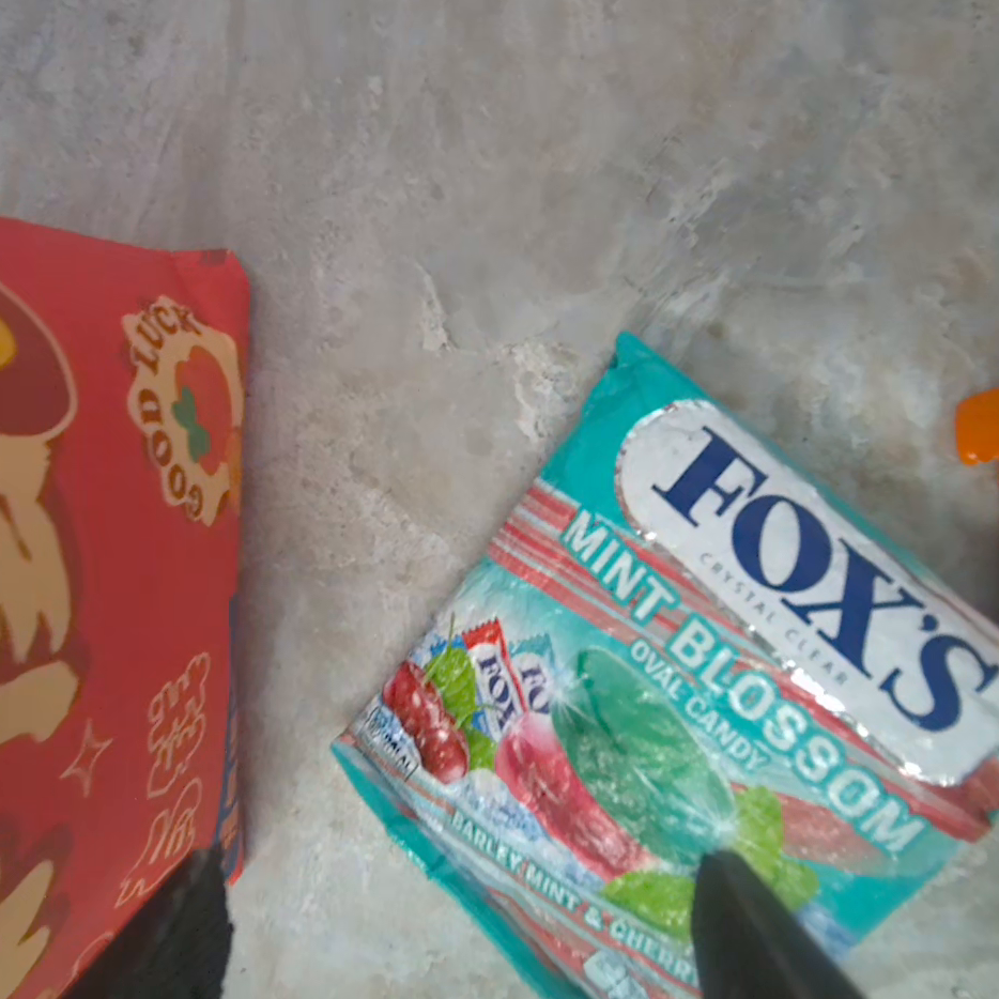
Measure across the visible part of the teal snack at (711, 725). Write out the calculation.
Physical span ≈ 15.3 cm
Edges: (512, 963), (876, 530)
Apparent span = sqrt((876 - 512)^2 + (963 - 530)^2) = 566 px
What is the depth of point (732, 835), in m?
0.170
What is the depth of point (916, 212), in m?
0.171
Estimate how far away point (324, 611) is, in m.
0.240
